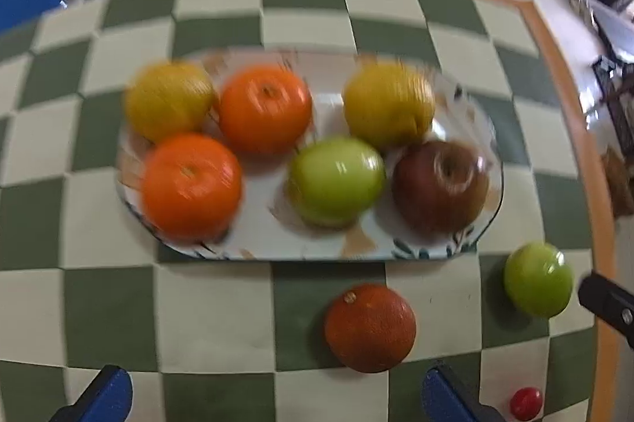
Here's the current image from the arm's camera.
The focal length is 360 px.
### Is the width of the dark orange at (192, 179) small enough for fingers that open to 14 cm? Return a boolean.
True

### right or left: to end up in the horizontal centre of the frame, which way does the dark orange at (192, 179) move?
right

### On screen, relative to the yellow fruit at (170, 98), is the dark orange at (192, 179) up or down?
down

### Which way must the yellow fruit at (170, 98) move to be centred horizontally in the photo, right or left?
right

